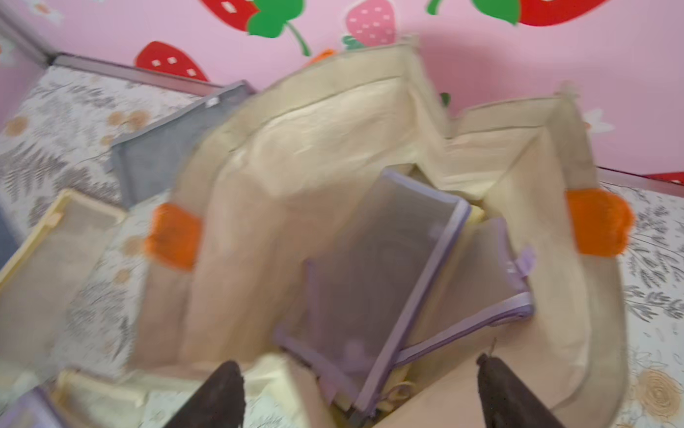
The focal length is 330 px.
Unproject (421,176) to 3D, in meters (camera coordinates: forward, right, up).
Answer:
(0.411, 0.101, 0.045)

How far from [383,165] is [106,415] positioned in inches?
16.54

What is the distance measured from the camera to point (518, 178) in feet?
0.968

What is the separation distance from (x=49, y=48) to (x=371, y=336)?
77.4 centimetres

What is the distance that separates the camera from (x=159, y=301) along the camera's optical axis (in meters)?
0.203

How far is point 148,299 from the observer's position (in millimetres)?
199

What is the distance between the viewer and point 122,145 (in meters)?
0.535

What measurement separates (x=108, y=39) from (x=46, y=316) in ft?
1.356

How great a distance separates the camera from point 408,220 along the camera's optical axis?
0.384 metres

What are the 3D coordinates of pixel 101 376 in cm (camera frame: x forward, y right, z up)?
(42.4, -28.7, -18.0)

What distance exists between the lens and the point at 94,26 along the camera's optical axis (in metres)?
0.546

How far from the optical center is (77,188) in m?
0.522

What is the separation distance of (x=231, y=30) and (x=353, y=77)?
11.33 inches

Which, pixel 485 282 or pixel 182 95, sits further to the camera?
pixel 182 95

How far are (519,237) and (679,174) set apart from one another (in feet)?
1.017

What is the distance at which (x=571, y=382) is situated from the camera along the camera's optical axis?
193mm

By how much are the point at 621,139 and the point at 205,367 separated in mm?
502

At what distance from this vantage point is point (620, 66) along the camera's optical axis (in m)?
0.311

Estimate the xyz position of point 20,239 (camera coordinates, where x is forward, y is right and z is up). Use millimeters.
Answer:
(503, -462, -32)

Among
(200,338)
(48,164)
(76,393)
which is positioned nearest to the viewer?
(200,338)

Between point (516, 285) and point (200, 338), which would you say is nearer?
point (200, 338)

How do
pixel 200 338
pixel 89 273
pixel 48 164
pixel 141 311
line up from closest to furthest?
pixel 141 311, pixel 200 338, pixel 89 273, pixel 48 164

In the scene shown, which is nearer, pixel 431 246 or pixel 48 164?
pixel 431 246
